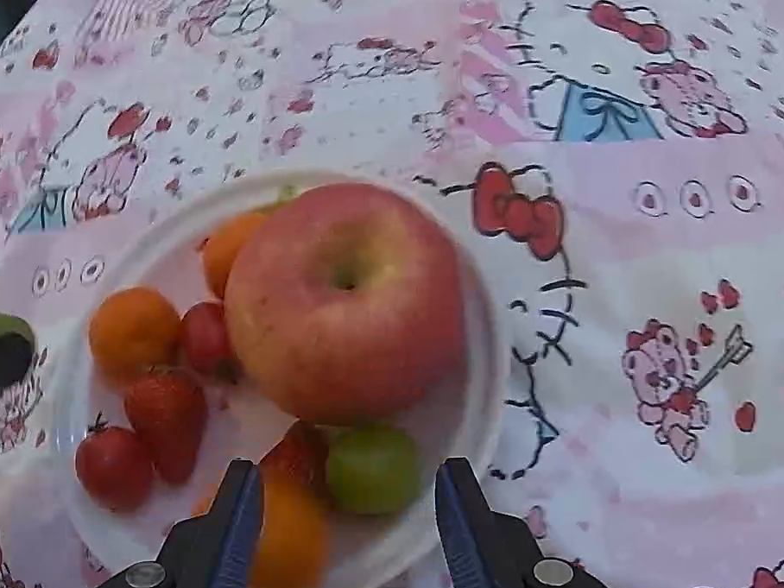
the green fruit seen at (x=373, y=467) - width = 3.3 centimetres.
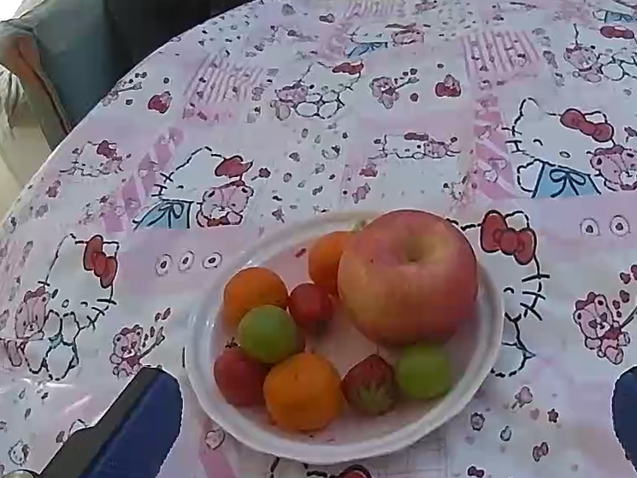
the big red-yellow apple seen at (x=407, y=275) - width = 8.0 centimetres.
